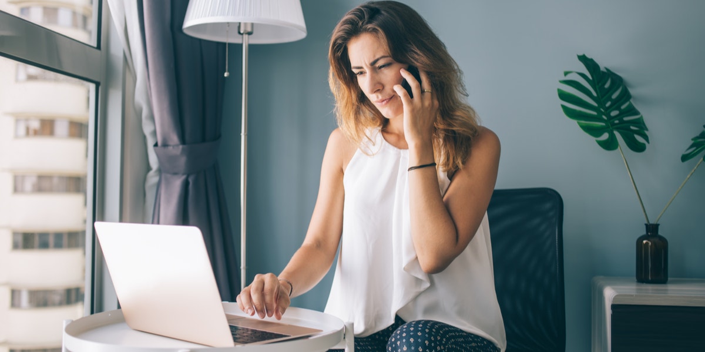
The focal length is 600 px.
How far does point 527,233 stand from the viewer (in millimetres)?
1726

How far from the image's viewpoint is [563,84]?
2.04 metres

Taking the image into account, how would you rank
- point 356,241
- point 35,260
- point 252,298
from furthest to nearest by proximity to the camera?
point 35,260 → point 356,241 → point 252,298

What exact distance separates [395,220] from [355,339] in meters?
0.26

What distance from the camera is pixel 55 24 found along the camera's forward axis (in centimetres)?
162

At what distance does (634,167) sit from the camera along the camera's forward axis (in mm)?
1989

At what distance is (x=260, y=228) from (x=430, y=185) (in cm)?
119

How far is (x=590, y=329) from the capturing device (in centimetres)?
203

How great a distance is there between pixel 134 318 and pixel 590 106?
152cm

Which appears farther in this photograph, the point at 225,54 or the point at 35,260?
the point at 225,54

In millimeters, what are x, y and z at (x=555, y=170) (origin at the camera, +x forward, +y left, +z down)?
(2041, -689, -18)

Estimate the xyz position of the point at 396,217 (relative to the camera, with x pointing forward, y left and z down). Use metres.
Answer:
(1.31, -0.10, 0.09)

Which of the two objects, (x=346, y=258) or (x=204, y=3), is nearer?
(x=346, y=258)

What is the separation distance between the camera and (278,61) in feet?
7.44

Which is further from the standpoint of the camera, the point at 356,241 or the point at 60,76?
the point at 60,76

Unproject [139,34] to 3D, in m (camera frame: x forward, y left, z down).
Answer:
(1.77, 0.63, -0.42)

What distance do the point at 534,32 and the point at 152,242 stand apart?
164cm

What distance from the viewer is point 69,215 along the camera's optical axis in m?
1.71

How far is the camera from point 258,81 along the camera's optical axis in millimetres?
2287

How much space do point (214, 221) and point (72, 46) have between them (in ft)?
2.19

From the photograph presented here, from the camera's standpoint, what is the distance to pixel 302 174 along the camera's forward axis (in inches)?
88.6

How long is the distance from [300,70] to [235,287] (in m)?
0.82

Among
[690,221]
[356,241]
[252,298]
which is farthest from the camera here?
[690,221]
